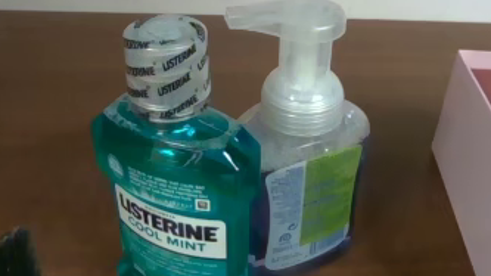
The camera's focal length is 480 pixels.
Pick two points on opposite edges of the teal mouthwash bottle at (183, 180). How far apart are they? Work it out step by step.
Physical size ≈ 6.5 cm
Edges: (111, 180), (258, 180)
Size in pixels = 258 - 111 = 147 px
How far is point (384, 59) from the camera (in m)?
0.531
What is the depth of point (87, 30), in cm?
57.2
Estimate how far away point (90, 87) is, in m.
0.464
